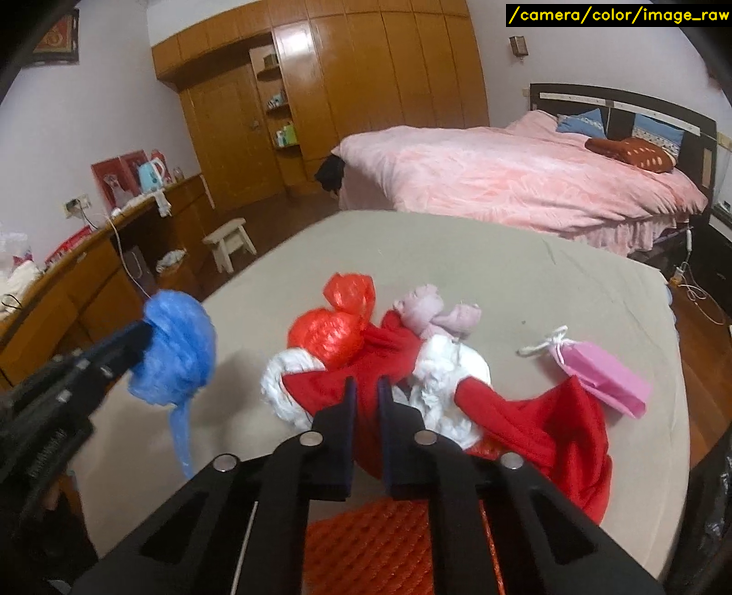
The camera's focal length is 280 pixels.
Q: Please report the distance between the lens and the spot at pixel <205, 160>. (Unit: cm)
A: 271.8 cm
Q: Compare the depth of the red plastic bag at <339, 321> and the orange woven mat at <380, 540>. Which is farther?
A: The red plastic bag
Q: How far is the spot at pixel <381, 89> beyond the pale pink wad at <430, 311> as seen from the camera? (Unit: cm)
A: 209.7 cm
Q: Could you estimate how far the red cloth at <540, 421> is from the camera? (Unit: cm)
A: 13.2 cm
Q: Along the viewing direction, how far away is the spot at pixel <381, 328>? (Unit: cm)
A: 21.3 cm
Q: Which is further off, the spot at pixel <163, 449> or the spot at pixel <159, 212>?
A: The spot at pixel <159, 212>
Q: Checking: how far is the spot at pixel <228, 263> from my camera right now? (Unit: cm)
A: 162.3 cm
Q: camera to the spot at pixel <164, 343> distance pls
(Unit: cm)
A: 11.1 cm
